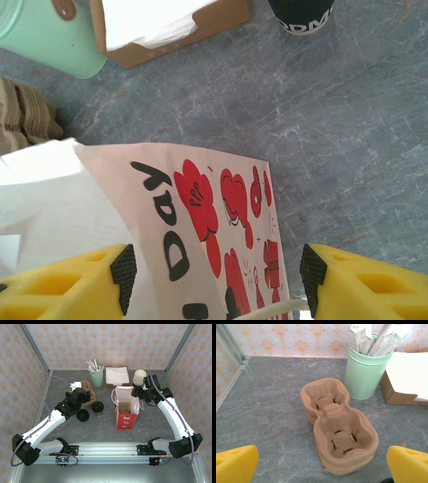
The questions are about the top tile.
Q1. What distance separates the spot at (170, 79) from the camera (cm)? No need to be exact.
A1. Looks like 38 cm.

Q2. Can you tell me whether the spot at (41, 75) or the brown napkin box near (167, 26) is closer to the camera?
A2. It's the brown napkin box near (167, 26).

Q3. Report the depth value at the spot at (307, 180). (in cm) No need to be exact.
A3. The camera is 30 cm from the spot at (307, 180).

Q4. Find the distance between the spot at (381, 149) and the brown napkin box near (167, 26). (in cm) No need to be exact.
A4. About 29 cm, straight-line.

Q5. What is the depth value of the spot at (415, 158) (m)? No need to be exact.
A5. Its depth is about 0.26 m.

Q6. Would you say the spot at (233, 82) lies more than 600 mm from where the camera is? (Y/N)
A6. N.

